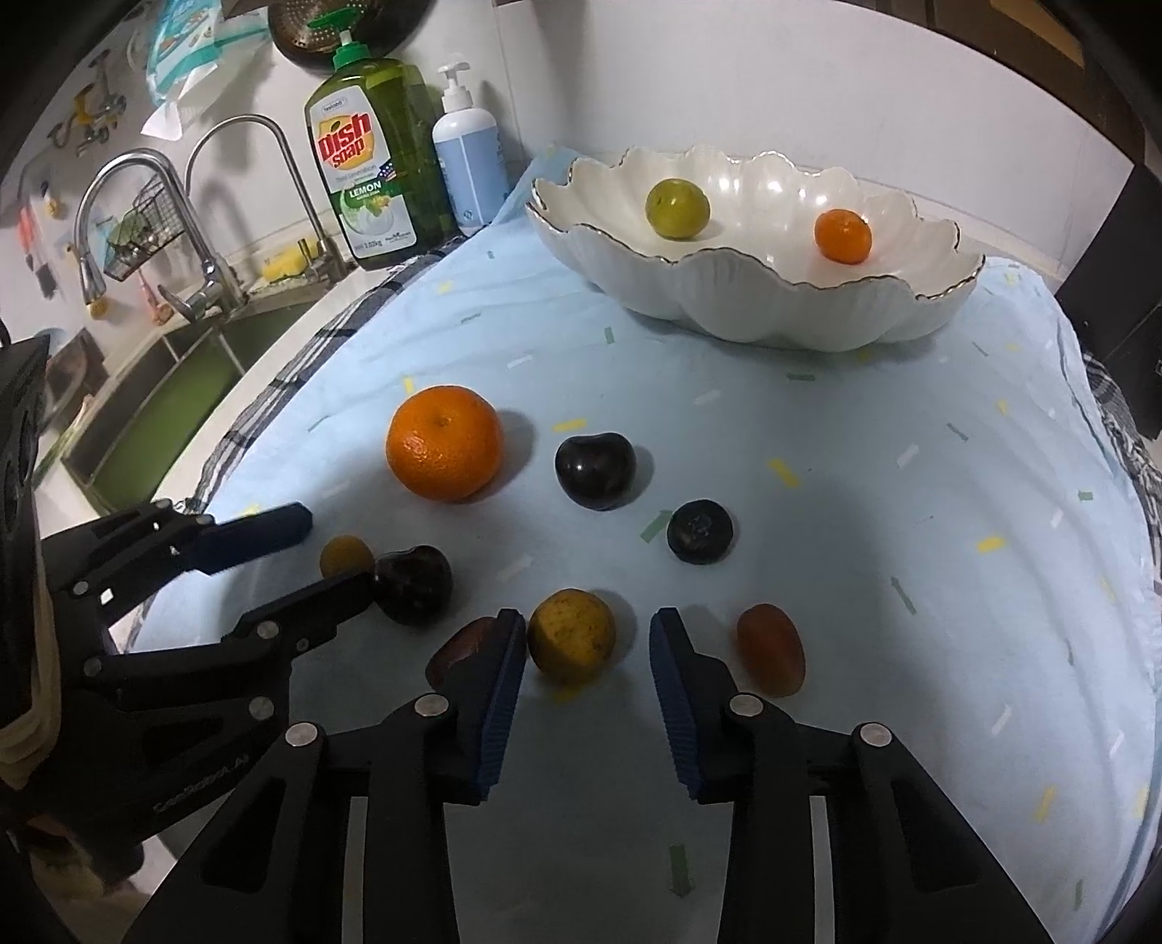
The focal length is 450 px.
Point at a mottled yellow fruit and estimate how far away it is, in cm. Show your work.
Position in the image: (571, 636)
Opposite edges: (534, 661), (612, 612)
Size in pixels = sqrt((612 - 534)**2 + (661 - 612)**2) = 92 px
Real size ~ 2.6 cm
Depth = focal length * real size / size in pixels = 450 * 2.6 / 92 = 12.7 cm
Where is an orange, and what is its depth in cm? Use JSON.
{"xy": [444, 444], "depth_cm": 15.3}
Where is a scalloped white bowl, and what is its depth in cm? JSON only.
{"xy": [754, 320], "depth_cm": 16.9}
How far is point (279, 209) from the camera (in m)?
0.431
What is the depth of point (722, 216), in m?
0.302
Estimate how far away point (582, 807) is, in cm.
10.3
